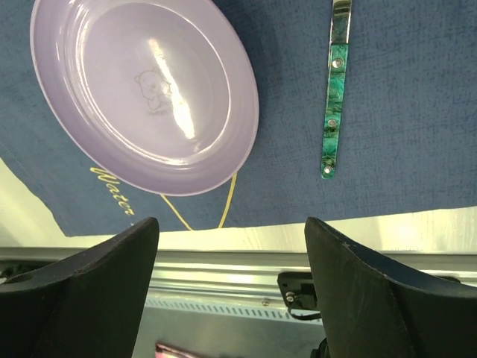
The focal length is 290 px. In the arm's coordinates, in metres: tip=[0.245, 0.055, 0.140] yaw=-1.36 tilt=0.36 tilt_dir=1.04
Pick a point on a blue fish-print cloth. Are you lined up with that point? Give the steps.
Blue fish-print cloth: at (417, 112)
Going straight down, the gripper lands at: (272, 121)
Offset right in the picture ≈ 0.106 m
Offset up in the picture ≈ 0.021 m
Picture right, in the arm's axes = (cos(yaw), sin(yaw)) = (cos(-1.36), sin(-1.36)) = (0.209, -0.978)
Picture up, in the arm's axes = (-sin(yaw), cos(yaw)) = (0.978, 0.209)
Move = offset right × picture right + offset up × picture up = 0.106 × (0.209, -0.978) + 0.021 × (0.978, 0.209) = (0.043, -0.099) m
Target = tip + move = (0.245, 0.055) + (0.043, -0.099) = (0.288, -0.044) m
Distance to move = √(0.043² + (-0.099)²) = 0.108 m
Lined up (within 0.02 m)? 0.108 ≥ 0.02, so no
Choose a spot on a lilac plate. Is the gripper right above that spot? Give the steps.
Lilac plate: at (150, 89)
Going straight down, the gripper lands at: (272, 121)
Offset right in the picture ≈ -0.110 m
Offset up in the picture ≈ 0.017 m
Picture right, in the arm's axes = (cos(yaw), sin(yaw)) = (cos(-1.36), sin(-1.36)) = (0.209, -0.978)
Picture up, in the arm's axes = (-sin(yaw), cos(yaw)) = (0.978, 0.209)
Move = offset right × picture right + offset up × picture up = -0.110 × (0.209, -0.978) + 0.017 × (0.978, 0.209) = (-0.006, 0.111) m
Target = tip + move = (0.245, 0.055) + (-0.006, 0.111) = (0.239, 0.166) m
Distance to move = √((-0.006)² + 0.111²) = 0.111 m
Lined up (within 0.02 m)? 0.111 ≥ 0.02, so no
